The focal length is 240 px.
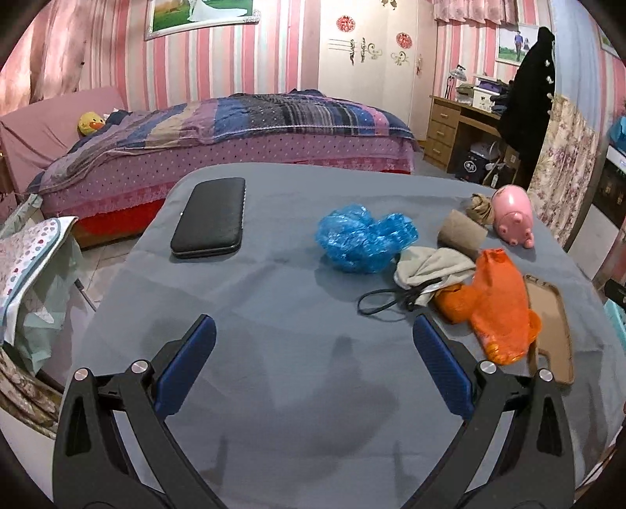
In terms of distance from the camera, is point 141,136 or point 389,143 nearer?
point 141,136

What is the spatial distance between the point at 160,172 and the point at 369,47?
2.417 m

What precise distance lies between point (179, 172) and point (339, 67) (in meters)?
2.027

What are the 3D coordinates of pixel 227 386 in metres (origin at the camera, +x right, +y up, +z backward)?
(-0.058, -0.092, -0.137)

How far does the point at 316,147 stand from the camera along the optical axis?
1.031 m

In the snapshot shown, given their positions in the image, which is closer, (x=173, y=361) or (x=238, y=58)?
(x=173, y=361)

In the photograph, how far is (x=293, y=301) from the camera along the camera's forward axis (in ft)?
0.648

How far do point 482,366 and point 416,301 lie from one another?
12.4 cm

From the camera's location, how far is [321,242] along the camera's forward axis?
0.721 feet

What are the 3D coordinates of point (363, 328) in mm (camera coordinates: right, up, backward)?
(39, -62, -179)

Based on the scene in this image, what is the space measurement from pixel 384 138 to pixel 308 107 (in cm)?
40.7

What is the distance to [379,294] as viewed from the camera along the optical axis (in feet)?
0.676

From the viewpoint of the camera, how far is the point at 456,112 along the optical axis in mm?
1704

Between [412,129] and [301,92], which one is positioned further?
[412,129]

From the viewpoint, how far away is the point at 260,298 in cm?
19.8

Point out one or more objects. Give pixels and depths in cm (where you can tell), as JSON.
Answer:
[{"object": "grey cloth pouch", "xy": [432, 270], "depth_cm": 19.7}, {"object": "pink pig-shaped mug", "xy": [511, 213], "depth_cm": 25.5}, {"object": "tan phone case", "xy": [550, 325]}, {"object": "crumpled blue plastic bag", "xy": [364, 241], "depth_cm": 20.6}, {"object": "orange plastic bag", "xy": [493, 309], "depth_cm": 17.4}, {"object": "bed", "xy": [219, 133], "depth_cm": 86.9}]

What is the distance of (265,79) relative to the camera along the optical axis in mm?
2300

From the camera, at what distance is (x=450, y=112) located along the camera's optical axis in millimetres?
1767
